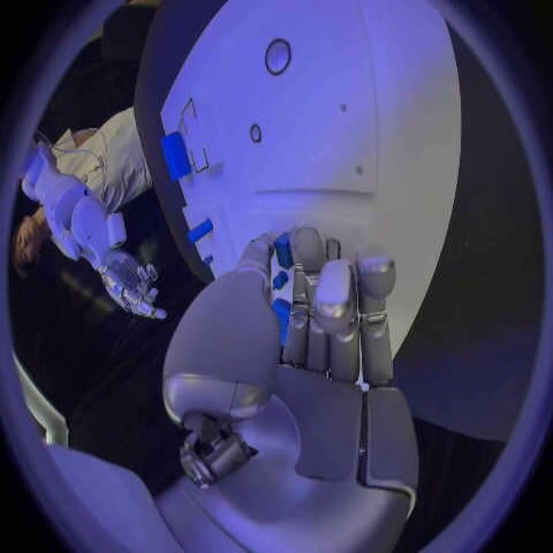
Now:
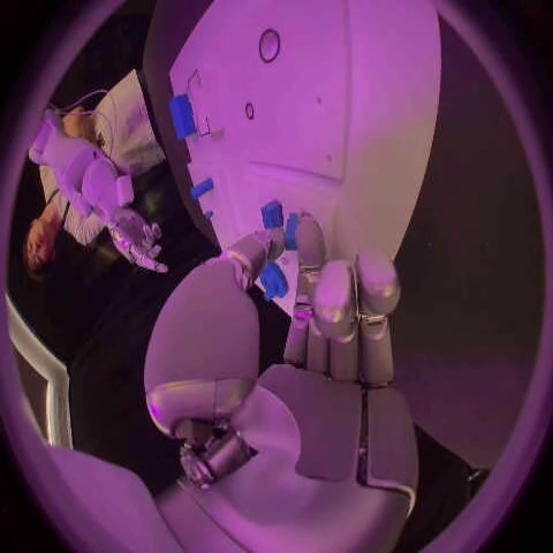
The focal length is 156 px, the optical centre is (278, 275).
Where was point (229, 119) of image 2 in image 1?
[230, 148]
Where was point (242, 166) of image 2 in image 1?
[247, 199]
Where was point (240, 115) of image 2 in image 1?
[244, 141]
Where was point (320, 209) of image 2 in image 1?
[349, 233]
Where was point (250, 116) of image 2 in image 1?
[257, 140]
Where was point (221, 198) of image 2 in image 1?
[222, 240]
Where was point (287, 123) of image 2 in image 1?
[305, 139]
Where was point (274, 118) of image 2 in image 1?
[289, 135]
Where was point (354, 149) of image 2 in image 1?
[385, 158]
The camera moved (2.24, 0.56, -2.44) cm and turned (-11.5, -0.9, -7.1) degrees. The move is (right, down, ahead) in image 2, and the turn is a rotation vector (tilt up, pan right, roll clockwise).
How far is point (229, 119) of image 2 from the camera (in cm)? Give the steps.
In image 1: (230, 148)
Lens distortion: too large to triangulate
Estimated depth ≈ 13.6 cm
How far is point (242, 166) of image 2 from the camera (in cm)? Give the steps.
In image 1: (247, 199)
Lens distortion: too large to triangulate
Estimated depth ≈ 16.6 cm
